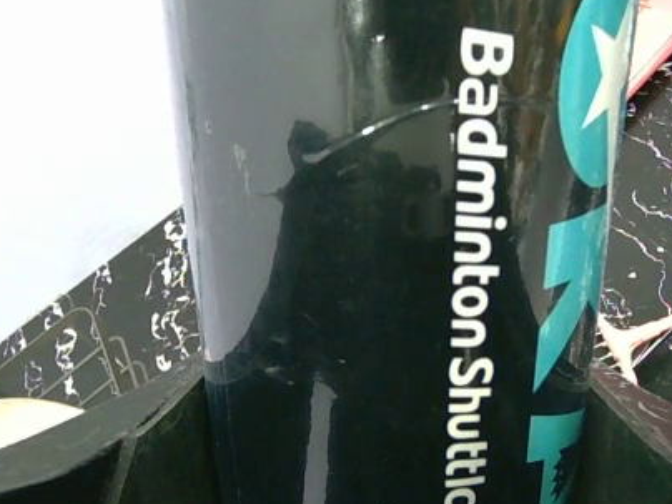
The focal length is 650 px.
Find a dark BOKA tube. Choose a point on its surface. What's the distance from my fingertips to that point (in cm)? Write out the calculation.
Where the fingertips would meet: pixel (395, 351), depth ≈ 14.9 cm
Dark BOKA tube: pixel (403, 35), depth ≈ 6.8 cm
Forward = object depth - fingertip depth = 6.8 - 14.9 = -8.1 cm
Right of the fingertips ≈ 0.2 cm
Down from the fingertips ≈ -4.3 cm
Total distance = √(forward² + right² + down²) = √((-8.1)² + 0.2² + (-4.3)²) = 9.2 cm
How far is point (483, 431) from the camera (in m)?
0.088
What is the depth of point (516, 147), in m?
0.074
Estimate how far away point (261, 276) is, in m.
0.083
